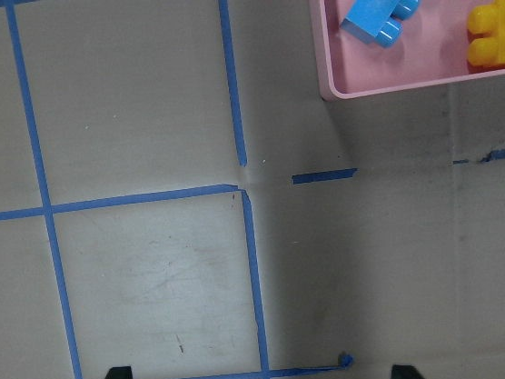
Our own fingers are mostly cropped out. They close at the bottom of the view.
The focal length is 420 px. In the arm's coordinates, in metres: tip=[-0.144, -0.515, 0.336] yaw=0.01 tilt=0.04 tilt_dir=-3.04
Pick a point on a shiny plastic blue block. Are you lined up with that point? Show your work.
Shiny plastic blue block: at (371, 18)
Where the gripper would land: (256, 234)
Offset right in the picture ≈ 0.119 m
Offset up in the picture ≈ 0.225 m
Picture right, in the arm's axes = (cos(yaw), sin(yaw)) = (cos(0.01), sin(0.01)) = (1.000, 0.010)
Picture up, in the arm's axes = (-sin(yaw), cos(yaw)) = (-0.010, 1.000)
Move = offset right × picture right + offset up × picture up = 0.119 × (1.000, 0.010) + 0.225 × (-0.010, 1.000) = (0.117, 0.226) m
New position = tip + move = (-0.144, -0.515) + (0.117, 0.226) = (-0.027, -0.289) m
Distance to move = √(0.117² + 0.226²) = 0.254 m
Lined up (within 0.02 m)? 0.254 ≥ 0.02, so no
